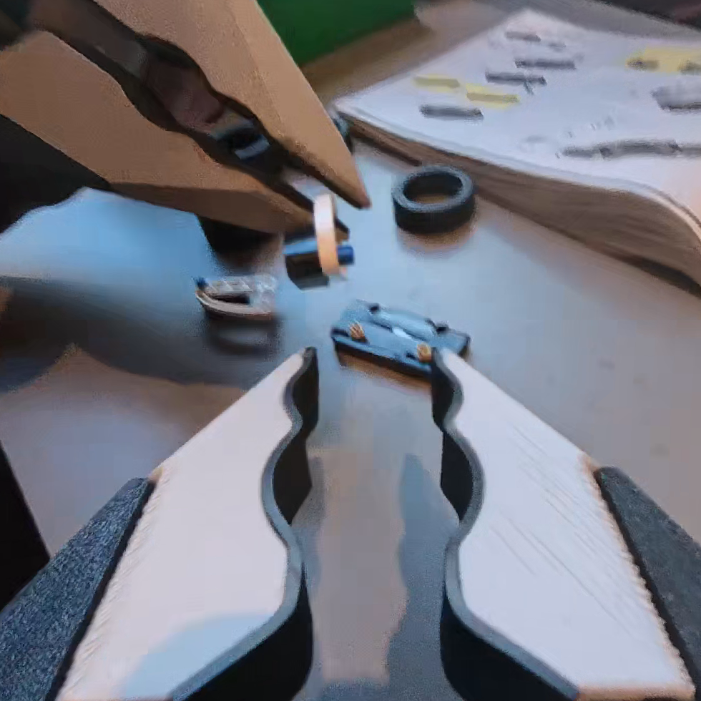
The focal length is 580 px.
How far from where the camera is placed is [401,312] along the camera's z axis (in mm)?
254

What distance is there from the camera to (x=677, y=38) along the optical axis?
16.03 inches

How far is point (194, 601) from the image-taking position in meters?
0.071

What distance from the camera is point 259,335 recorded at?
0.269m

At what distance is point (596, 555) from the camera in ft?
0.247

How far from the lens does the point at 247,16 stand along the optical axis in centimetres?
15.1

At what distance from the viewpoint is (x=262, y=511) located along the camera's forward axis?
85 mm
